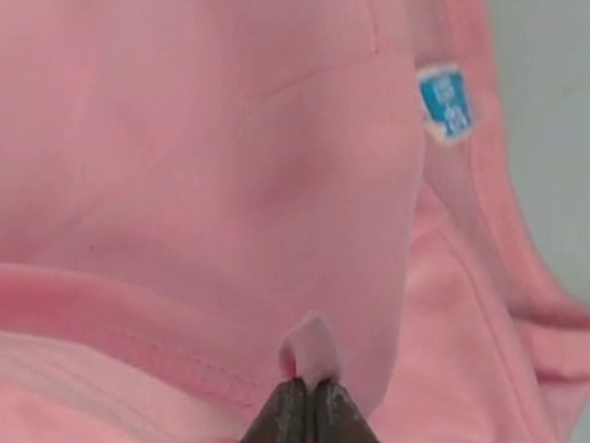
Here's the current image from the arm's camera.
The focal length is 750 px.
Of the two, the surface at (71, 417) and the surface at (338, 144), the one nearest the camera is the surface at (338, 144).
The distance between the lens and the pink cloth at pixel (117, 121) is 255 millimeters.
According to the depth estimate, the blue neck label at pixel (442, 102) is 244 millimeters from the camera.
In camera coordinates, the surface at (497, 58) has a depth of 241 millimeters.
